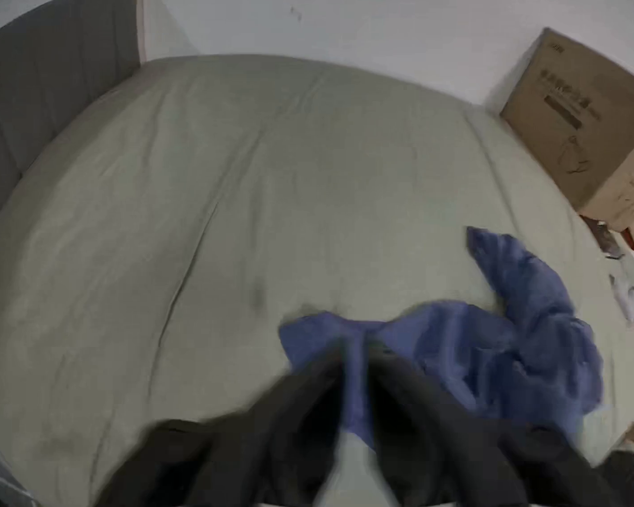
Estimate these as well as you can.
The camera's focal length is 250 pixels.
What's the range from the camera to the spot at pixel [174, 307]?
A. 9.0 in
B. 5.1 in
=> A
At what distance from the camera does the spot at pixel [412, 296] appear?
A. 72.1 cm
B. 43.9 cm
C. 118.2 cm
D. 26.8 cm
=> D
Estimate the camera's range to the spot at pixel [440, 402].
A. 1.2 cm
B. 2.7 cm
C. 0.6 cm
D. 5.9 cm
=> D
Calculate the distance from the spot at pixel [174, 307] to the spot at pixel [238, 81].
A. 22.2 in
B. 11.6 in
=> A
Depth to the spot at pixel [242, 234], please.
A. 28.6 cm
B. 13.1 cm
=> A
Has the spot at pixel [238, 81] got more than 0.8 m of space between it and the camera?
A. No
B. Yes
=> A
